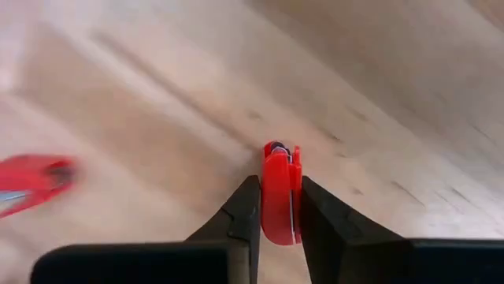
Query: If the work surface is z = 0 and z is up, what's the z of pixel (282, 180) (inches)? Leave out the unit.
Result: 1.0
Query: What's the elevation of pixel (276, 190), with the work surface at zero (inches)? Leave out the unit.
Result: 1.0
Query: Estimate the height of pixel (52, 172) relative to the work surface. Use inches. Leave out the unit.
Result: 0.6
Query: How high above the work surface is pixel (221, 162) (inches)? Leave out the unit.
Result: 0.0
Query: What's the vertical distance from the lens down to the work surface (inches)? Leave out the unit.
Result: 4.3
